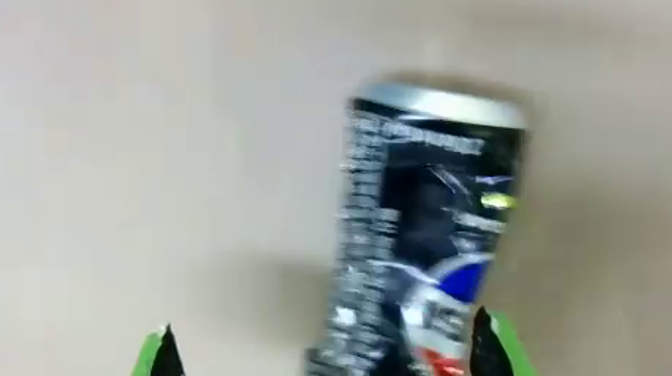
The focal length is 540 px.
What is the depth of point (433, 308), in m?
0.146
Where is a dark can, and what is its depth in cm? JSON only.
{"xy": [433, 155], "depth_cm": 13.6}
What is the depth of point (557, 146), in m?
0.169
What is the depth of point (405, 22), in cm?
17.5
